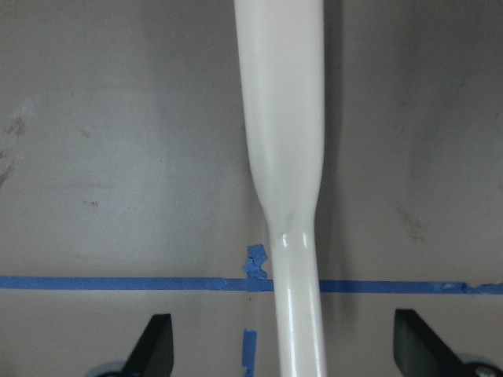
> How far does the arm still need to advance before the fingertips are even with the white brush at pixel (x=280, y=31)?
0.027 meters.
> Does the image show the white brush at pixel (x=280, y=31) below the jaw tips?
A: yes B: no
B
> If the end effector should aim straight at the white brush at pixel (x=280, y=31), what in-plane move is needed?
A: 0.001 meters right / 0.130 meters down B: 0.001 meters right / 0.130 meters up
B
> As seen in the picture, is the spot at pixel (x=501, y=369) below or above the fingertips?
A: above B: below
B
